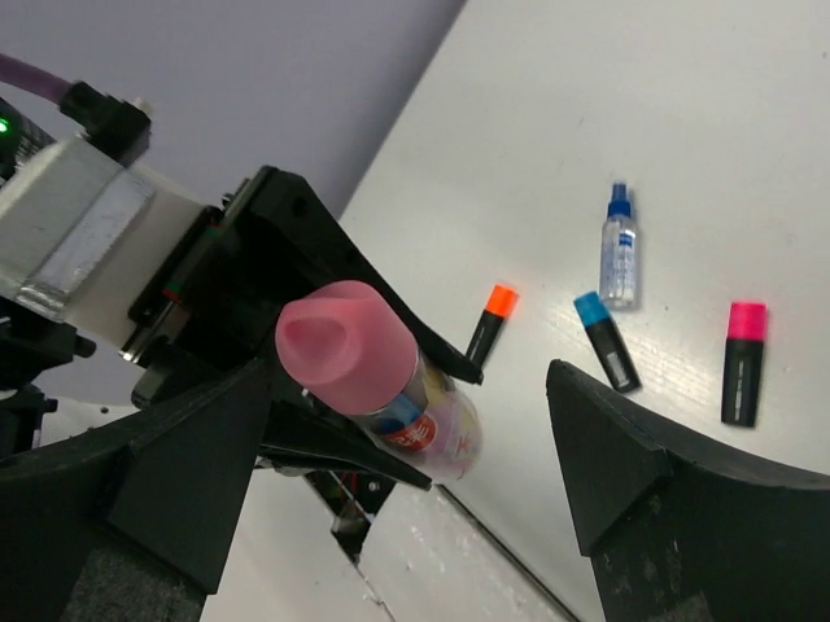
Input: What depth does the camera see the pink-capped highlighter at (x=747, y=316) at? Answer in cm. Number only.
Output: 42.7
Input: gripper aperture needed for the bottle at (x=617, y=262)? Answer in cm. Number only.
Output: 3.2
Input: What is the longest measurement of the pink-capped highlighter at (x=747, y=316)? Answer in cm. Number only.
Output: 10.5
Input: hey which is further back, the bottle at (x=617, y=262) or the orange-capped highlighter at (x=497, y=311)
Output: orange-capped highlighter
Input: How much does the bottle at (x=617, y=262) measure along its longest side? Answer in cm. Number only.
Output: 13.1
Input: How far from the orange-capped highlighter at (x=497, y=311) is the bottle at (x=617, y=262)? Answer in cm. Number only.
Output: 14.2
